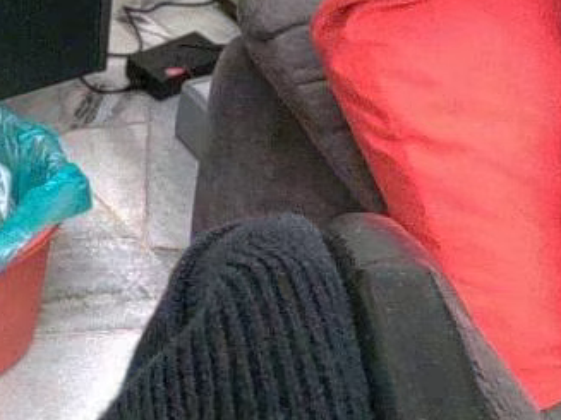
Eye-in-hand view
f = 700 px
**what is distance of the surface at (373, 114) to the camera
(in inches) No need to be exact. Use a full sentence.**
The picture puts the surface at (373, 114) at a depth of 17 inches.

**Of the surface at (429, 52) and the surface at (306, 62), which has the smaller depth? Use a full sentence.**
In the comparison between the surface at (429, 52) and the surface at (306, 62), the closer to the camera is the surface at (429, 52).

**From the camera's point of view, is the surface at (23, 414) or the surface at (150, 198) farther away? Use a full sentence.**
Of the surface at (150, 198) and the surface at (23, 414), the more remote from the camera is the surface at (150, 198).

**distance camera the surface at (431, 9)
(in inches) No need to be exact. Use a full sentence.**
The surface at (431, 9) appears at a camera distance of 16 inches.

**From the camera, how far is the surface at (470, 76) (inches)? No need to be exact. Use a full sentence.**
The depth of the surface at (470, 76) is 16 inches.

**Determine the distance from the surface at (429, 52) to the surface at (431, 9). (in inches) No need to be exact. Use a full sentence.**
The distance separating the surface at (429, 52) and the surface at (431, 9) is roughly 1 inch.

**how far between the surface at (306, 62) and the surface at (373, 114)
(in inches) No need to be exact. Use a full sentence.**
A string stretched from the surface at (306, 62) to the surface at (373, 114) would measure 3 inches.

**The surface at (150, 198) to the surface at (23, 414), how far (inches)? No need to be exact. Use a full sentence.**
From the surface at (150, 198) to the surface at (23, 414) it is 15 inches.

